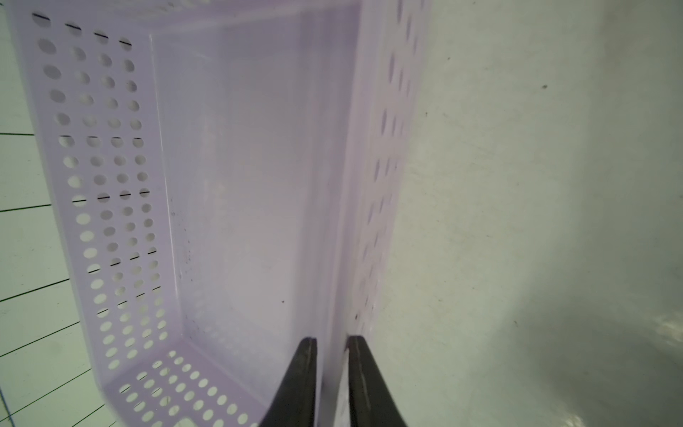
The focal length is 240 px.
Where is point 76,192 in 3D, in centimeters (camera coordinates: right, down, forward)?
(-19.7, -1.5, 18.4)

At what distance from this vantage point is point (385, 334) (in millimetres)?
160

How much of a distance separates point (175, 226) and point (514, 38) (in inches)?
11.21

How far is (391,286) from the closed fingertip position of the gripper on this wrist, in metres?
0.07

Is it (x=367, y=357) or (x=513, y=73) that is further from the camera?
(x=513, y=73)

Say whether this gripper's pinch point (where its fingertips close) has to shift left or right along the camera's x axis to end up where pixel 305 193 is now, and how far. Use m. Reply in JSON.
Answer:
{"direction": "left", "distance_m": 0.019}

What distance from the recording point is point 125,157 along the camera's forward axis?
0.665 ft

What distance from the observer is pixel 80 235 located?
0.19m

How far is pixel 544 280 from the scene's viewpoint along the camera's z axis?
0.11 metres

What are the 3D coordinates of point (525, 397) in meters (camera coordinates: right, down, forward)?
(0.103, 0.091, 0.127)

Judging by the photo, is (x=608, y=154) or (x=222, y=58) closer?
(x=608, y=154)

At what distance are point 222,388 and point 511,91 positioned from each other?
12.22 inches

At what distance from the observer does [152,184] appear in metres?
0.22

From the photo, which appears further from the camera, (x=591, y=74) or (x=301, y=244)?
(x=301, y=244)

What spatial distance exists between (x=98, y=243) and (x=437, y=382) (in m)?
0.28

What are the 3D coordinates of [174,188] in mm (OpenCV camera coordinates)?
(-151, -22, 228)

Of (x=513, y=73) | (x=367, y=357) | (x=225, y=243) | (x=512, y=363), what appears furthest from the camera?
(x=225, y=243)

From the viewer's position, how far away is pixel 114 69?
18.5cm

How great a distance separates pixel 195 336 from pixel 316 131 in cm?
25.3

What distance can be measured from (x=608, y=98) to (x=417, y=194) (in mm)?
78

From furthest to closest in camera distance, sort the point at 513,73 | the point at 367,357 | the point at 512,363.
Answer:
the point at 512,363
the point at 513,73
the point at 367,357

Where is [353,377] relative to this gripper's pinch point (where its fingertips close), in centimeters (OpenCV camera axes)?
(0.6, -0.3, -2.1)

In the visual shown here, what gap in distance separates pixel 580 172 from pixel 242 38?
0.20 meters

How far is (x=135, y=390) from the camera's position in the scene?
0.20m

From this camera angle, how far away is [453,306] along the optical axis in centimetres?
13.5

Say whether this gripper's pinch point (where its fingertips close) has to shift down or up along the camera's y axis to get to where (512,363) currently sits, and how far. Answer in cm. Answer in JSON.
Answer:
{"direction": "down", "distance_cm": 2.3}

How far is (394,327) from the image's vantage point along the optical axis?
0.510ft
